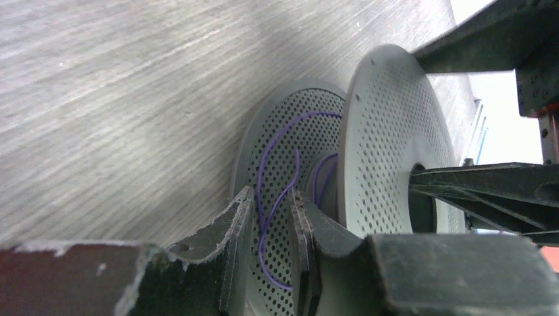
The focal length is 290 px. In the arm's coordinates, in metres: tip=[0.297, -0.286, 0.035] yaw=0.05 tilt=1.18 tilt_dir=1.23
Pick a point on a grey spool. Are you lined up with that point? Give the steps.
Grey spool: at (307, 95)
Going straight down, the gripper lands at: (273, 193)
Offset right in the picture ≈ 0.048 m
Offset up in the picture ≈ 0.071 m
Picture right, in the arm's axes = (cos(yaw), sin(yaw)) = (cos(0.05), sin(0.05)) = (0.999, 0.050)
Picture up, in the arm's axes = (-sin(yaw), cos(yaw)) = (-0.050, 0.999)
Move = offset right · picture right + offset up · picture up = 0.048 · (0.999, 0.050) + 0.071 · (-0.050, 0.999) = (0.044, 0.073) m
New position = tip + move = (0.297, -0.286) + (0.044, 0.073) = (0.341, -0.213) m
Distance to move = √(0.044² + 0.073²) = 0.085 m
Lined up (within 0.02 m)? 0.085 ≥ 0.02, so no
